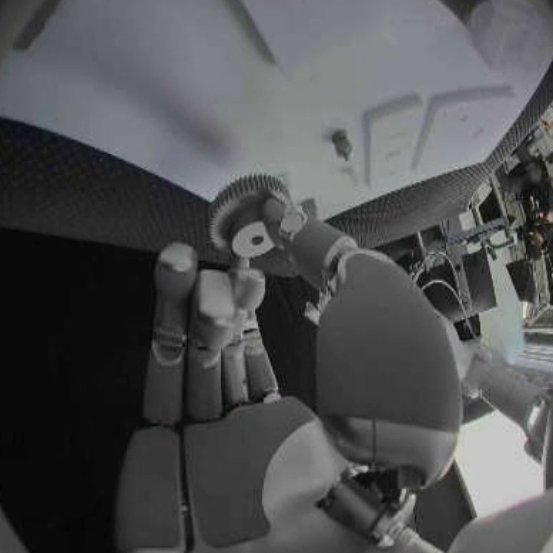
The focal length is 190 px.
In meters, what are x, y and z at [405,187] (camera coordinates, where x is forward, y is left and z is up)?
(0.258, -0.208, 0.119)

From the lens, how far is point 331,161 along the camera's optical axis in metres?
0.178

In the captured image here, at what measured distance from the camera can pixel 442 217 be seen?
436mm

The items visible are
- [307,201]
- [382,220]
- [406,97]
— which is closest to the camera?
[406,97]

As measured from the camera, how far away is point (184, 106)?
0.094m

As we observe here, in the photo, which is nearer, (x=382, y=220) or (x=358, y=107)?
(x=358, y=107)

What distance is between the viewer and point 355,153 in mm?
170

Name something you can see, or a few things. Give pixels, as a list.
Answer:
- toothed gear (245, 210)

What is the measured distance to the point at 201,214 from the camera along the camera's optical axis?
0.214m

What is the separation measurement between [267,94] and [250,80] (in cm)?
1.5

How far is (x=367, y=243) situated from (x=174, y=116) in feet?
1.811

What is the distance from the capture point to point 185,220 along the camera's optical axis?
0.214 meters

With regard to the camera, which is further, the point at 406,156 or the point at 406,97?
the point at 406,156

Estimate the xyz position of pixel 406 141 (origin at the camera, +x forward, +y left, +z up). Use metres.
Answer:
(0.149, -0.130, 0.111)

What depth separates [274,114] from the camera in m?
0.119

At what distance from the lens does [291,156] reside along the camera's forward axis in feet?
0.530

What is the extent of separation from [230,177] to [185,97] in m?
0.080

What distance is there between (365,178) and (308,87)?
0.146 m
